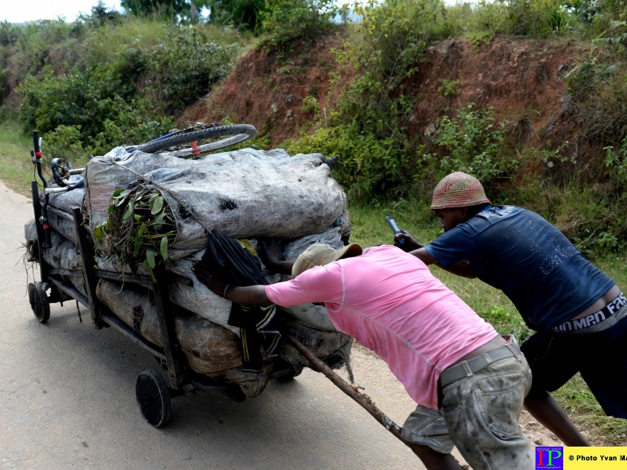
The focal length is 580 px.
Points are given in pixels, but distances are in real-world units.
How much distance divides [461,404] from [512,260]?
2.71ft

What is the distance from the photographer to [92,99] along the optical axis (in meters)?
12.7

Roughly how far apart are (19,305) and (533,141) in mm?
5587

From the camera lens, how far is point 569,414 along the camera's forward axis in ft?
11.6

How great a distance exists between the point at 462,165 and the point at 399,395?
11.7 ft

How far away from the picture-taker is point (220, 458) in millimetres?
3175

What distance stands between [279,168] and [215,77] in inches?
369

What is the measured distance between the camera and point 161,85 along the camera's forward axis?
41.2 feet

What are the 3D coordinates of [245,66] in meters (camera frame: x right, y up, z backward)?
(-1.32, 3.27, -11.32)

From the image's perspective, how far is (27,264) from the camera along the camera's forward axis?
20.2 feet

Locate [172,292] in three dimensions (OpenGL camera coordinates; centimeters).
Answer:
(-77, -31, -317)

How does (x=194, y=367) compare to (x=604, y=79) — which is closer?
(x=194, y=367)

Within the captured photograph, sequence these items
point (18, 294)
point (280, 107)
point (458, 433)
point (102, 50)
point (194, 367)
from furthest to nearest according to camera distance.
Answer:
point (102, 50) > point (280, 107) > point (18, 294) > point (194, 367) > point (458, 433)

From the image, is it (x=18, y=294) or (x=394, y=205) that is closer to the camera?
(x=18, y=294)

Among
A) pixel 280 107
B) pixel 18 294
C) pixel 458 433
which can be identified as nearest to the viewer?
pixel 458 433

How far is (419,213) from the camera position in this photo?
7029mm

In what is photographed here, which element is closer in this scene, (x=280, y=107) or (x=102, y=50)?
(x=280, y=107)

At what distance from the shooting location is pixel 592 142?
242 inches

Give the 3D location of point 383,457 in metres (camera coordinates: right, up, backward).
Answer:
(0.38, -1.21, -3.18)

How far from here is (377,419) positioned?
8.39 ft

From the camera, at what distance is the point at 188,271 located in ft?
10.0

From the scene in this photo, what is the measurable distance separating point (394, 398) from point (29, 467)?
216 cm

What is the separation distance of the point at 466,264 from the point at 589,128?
384 centimetres
